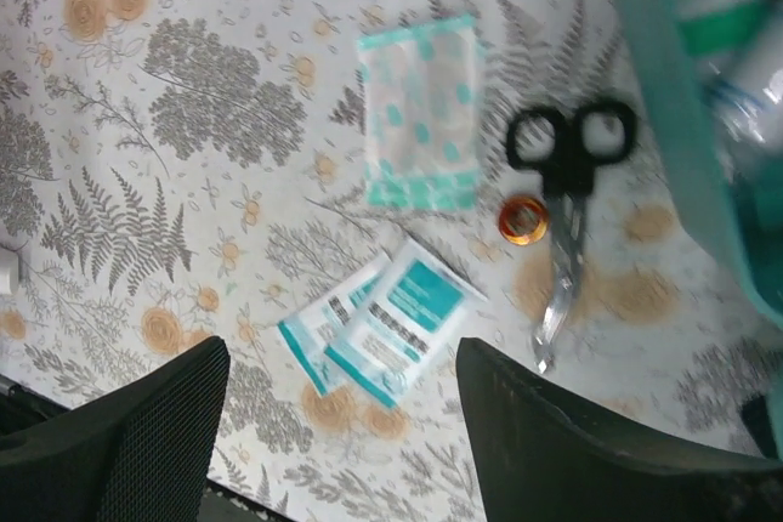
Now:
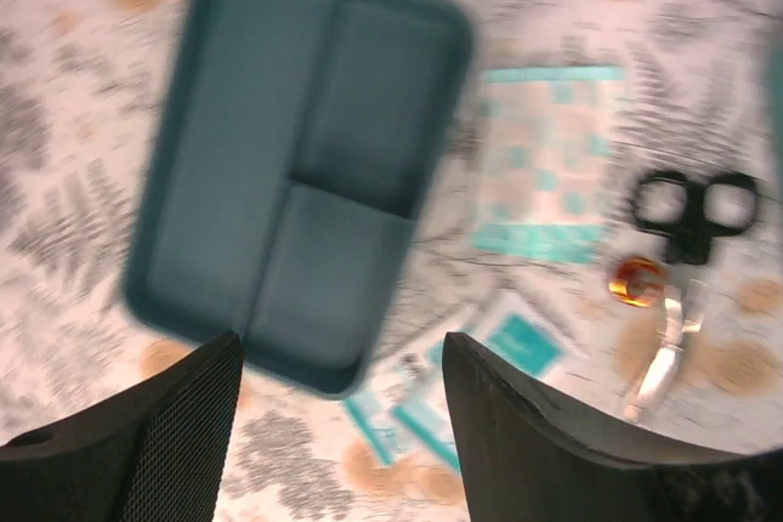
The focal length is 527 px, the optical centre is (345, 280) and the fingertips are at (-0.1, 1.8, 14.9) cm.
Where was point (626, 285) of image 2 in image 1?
[513, 225]
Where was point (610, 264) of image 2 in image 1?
[495, 206]
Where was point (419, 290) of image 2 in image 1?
[336, 248]
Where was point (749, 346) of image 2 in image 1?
[642, 274]
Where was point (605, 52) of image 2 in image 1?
[462, 3]
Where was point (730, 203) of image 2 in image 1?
[604, 131]
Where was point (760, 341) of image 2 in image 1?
[652, 268]
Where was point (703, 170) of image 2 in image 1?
[571, 102]
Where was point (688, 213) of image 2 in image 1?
[558, 147]
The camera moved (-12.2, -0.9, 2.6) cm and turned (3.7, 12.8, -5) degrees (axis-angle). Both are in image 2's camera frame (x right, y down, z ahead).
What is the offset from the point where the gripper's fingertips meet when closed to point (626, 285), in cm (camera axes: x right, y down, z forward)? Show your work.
Same point in image 1: (513, 225)
Lens distortion: small
Corrected for the turn = (513, 225) rotated by (-3.7, -12.8, 5) degrees = (392, 270)
Parallax in x = 392 - 626 = -234 px
Pixels from centre = 392 - 345 = 47 px
Depth = (focal length * move right - pixels from centre * move ahead) / parallax = (527 * (-12.2) - 47 * 2.6) / (-234) = (-6429.4 - 122.2) / (-234) = -6551.6 / (-234) = 28.0 cm
Right of the camera ~ 15.1 cm
Down from the camera ~ 0.3 cm
From the fingertips = (right, down, depth) - fingertips = (15.1, 0.3, 28.0) - (-0.1, 1.8, 14.9) = (15.2, -1.5, 13.1) cm
Between the fingers? no
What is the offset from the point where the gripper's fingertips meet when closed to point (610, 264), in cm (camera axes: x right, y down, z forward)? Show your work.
Same point in image 1: (495, 206)
Lens distortion: small
Corrected for the turn = (495, 206) rotated by (-3.7, -12.8, 5) degrees = (377, 250)
Parallax in x = 377 - 610 = -233 px
Pixels from centre = 377 - 345 = 32 px
Depth = (focal length * move right - pixels from centre * move ahead) / parallax = (527 * (-12.2) - 32 * 2.6) / (-233) = (-6429.4 - 83.2) / (-233) = -6512.6 / (-233) = 28.0 cm
Right of the camera = (x - centre x) * depth / focal length = (610 - 345) * 28.0 / 527 = 14.1 cm
Down from the camera = (y - centre y) * depth / focal length = (264 - 280) * 28.0 / 527 = -0.9 cm
From the fingertips = (right, down, depth) - fingertips = (14.1, -0.9, 28.0) - (-0.1, 1.8, 14.9) = (14.2, -2.7, 13.1) cm
Between the fingers? no
